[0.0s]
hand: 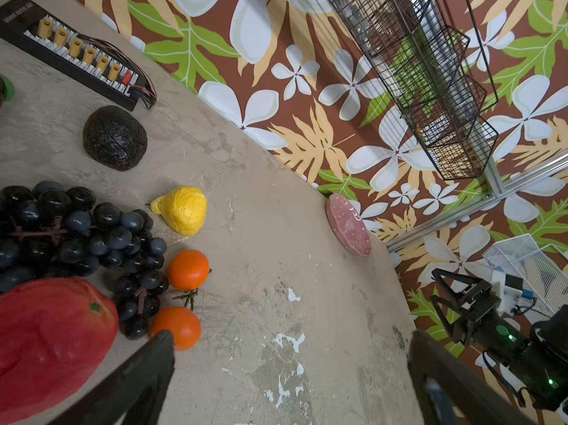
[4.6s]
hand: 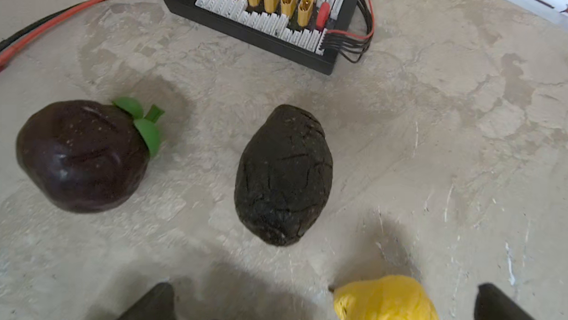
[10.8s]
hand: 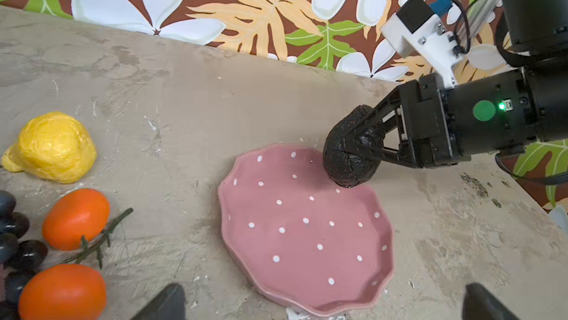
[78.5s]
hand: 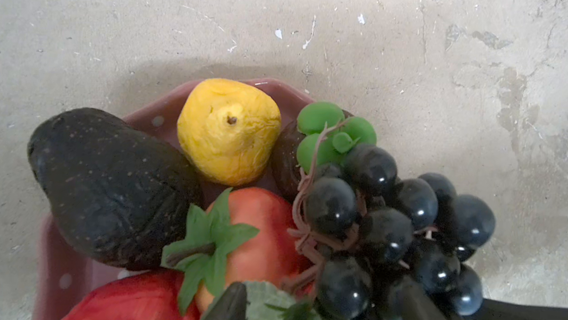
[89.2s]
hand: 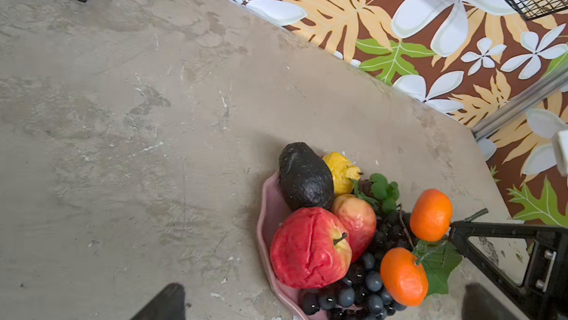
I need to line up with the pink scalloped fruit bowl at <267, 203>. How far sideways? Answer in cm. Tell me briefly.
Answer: It comes to 5.9cm to the left.
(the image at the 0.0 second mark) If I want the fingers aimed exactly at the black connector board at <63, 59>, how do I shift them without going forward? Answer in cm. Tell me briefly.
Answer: 26.7cm to the left and 11.1cm up to line up with the black connector board at <63, 59>.
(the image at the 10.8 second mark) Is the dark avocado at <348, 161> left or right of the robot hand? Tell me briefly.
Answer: Confirmed: right.
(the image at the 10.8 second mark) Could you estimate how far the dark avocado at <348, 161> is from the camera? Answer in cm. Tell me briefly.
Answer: I'd estimate 30.3cm.
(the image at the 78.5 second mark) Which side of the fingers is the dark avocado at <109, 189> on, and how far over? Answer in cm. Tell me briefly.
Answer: About 8.9cm to the left.
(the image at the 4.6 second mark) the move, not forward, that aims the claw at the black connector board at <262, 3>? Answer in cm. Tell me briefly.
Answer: Slide 4.6cm to the left and 6.0cm up.
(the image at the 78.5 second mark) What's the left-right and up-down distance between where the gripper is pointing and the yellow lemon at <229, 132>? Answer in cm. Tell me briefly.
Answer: 4.3cm to the left and 2.0cm up.
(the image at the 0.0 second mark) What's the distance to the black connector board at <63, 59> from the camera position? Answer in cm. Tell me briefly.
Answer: It's 28.3cm away.
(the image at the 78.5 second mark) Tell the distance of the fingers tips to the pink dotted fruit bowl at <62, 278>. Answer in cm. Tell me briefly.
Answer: Roughly 14.5cm.
